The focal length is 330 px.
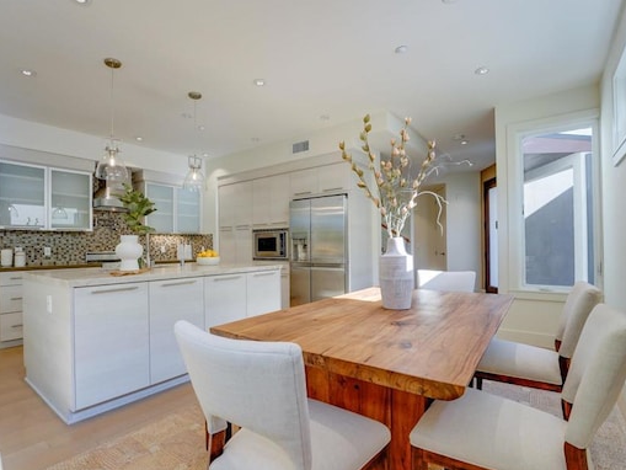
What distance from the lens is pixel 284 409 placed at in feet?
2.30

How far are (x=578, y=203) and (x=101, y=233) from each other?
6201 millimetres

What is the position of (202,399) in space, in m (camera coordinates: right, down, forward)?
(-0.30, 0.44, 0.86)

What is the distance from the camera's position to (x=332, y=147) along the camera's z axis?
174 inches

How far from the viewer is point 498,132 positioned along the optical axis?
3.94m

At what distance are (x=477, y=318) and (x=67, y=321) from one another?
230cm

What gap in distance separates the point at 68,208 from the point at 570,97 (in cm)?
612

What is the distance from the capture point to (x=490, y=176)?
667 cm

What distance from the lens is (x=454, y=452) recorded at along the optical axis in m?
1.00

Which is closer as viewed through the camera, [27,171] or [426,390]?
[426,390]

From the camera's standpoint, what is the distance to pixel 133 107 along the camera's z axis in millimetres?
3650

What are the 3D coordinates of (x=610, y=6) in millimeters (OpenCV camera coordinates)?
(1982, -1525, 2386)

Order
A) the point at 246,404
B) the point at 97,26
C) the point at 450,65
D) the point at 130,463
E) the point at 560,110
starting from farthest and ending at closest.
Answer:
the point at 560,110 → the point at 450,65 → the point at 97,26 → the point at 130,463 → the point at 246,404

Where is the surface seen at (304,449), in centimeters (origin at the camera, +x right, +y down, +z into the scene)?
(-2, 49, 74)

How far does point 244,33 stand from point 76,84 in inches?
73.1

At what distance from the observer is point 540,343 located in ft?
12.0

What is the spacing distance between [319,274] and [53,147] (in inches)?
153

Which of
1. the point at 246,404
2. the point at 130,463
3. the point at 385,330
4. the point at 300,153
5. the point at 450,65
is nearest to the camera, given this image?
the point at 246,404

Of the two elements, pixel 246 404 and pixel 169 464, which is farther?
pixel 169 464

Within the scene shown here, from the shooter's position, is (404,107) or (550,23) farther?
(404,107)

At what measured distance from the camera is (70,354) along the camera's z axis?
192 centimetres

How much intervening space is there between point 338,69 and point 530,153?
2497 mm

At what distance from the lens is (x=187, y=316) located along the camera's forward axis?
8.37 ft
